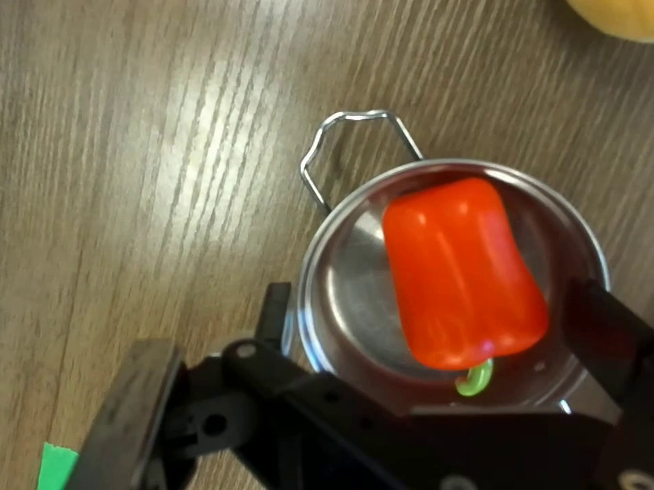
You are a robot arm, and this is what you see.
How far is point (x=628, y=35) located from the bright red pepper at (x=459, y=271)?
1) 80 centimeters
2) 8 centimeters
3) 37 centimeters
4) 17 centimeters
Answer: 2
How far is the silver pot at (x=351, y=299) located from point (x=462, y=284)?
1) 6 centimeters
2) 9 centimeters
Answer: 1
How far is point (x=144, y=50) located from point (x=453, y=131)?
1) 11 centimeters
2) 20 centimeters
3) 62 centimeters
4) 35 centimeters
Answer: 1
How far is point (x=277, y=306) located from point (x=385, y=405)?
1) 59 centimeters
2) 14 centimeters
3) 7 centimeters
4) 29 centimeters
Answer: 3
